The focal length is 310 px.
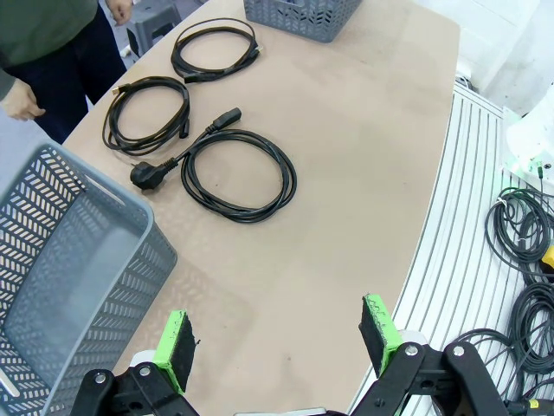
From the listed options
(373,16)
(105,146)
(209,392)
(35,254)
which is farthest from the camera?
(373,16)

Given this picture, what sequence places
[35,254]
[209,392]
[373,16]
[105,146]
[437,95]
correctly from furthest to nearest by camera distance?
[373,16], [437,95], [105,146], [35,254], [209,392]

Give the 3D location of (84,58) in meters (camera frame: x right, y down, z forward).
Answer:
(-0.538, -0.430, 0.691)

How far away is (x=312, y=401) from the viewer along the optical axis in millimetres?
327

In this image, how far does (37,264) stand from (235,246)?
0.315 meters

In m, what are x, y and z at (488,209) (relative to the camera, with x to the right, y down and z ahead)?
(0.478, -0.004, 0.586)

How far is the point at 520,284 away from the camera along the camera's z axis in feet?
1.704

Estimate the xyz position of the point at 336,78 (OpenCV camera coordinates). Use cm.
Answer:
(11.0, -23.9, 52.1)

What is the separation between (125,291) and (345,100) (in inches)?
17.25

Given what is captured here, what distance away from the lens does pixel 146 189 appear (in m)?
0.414

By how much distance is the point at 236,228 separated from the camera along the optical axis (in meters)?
0.410

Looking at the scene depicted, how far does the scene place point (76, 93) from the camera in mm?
743

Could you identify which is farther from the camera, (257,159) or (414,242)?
(257,159)

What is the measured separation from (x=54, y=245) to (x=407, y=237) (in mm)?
519

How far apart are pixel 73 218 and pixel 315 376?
0.408 m

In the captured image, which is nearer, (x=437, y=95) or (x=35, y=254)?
(x=35, y=254)

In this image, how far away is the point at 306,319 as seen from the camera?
0.367 m

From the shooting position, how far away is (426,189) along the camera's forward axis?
440 millimetres

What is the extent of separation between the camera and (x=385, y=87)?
20.39 inches

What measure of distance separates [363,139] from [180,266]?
331 mm

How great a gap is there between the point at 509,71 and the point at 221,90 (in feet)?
4.375

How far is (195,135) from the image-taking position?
46.8 cm

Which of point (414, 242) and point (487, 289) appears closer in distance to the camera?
point (414, 242)
